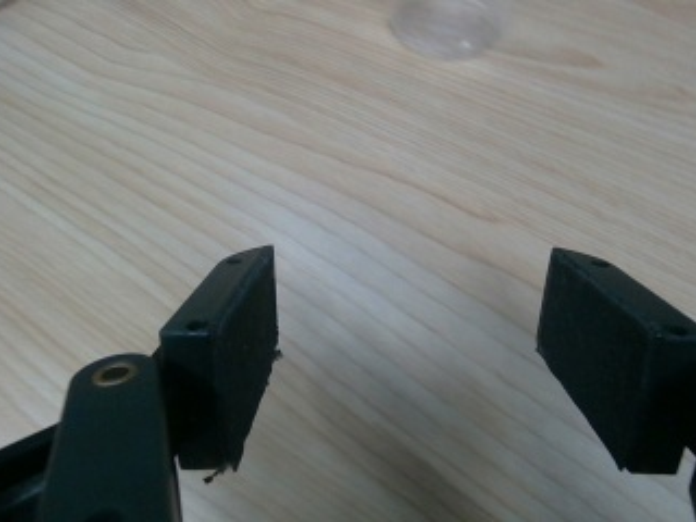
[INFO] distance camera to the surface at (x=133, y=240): 148 millimetres
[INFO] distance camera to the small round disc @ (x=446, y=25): 200 millimetres
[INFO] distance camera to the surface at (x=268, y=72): 188 millimetres
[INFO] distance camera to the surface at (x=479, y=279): 138 millimetres
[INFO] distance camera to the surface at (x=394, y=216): 150 millimetres
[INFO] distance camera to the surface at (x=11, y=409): 122 millimetres
